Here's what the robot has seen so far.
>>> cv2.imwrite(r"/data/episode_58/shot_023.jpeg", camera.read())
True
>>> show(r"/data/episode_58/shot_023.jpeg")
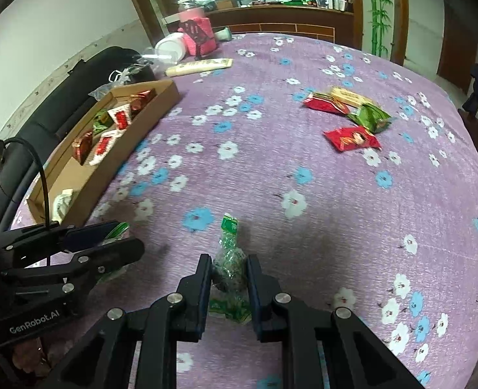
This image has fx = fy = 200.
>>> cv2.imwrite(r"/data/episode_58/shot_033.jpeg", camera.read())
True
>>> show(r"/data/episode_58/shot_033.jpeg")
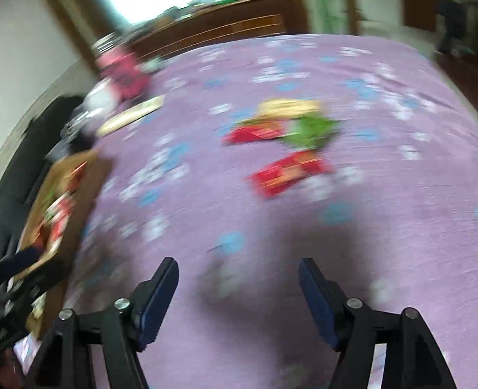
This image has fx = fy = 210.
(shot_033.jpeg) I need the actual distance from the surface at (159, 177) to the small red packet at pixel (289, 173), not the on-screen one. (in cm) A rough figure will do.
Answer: Approx. 16 centimetres.
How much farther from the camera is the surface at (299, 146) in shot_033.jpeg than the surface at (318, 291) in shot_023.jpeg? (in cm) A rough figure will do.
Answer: 8 centimetres.
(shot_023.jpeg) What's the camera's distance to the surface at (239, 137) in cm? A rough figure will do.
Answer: Approx. 23 centimetres.
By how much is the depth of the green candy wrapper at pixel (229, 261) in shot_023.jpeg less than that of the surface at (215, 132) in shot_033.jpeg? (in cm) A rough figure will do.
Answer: 15 centimetres.
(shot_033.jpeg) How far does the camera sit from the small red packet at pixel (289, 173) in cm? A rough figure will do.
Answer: Approx. 18 centimetres.
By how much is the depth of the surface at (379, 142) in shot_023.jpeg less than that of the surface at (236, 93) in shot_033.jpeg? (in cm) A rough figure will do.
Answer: 11 centimetres.
